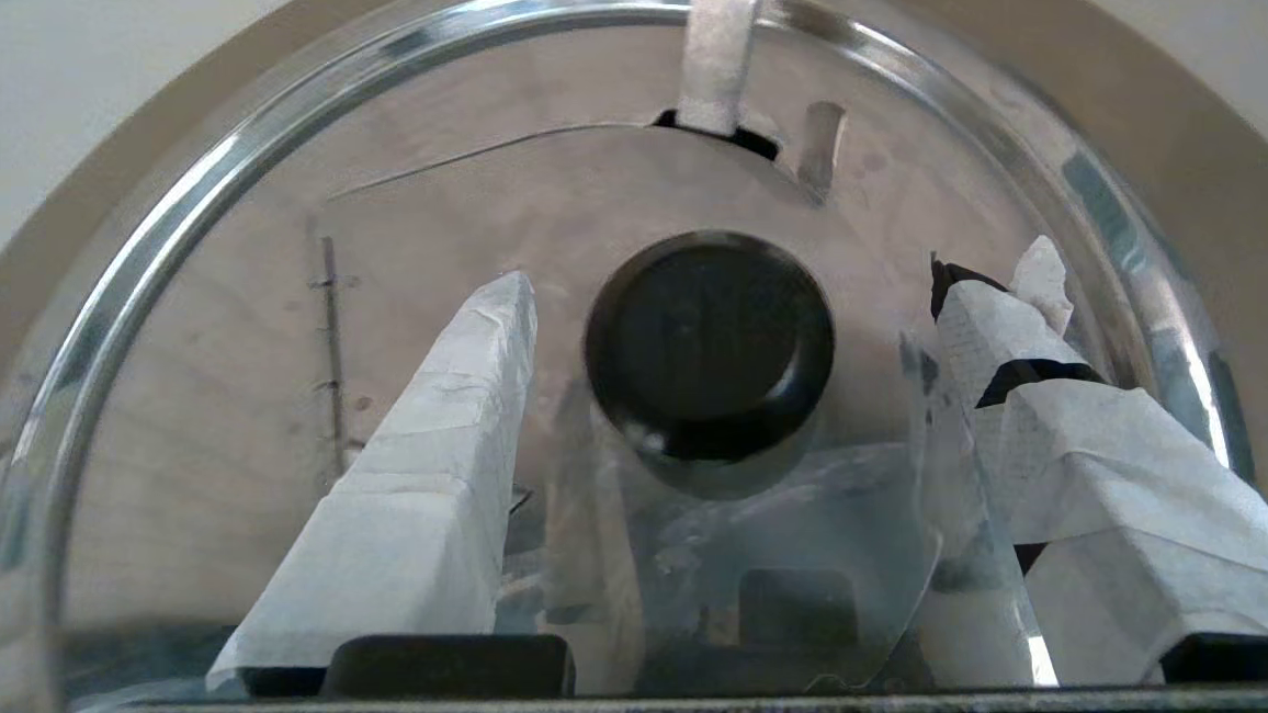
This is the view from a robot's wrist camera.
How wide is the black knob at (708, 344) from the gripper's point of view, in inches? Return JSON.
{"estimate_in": 1.7}
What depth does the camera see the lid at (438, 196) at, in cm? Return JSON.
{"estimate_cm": 16.9}
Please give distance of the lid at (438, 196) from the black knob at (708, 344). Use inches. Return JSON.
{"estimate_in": 3.4}
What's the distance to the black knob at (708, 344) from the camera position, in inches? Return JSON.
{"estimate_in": 4.7}
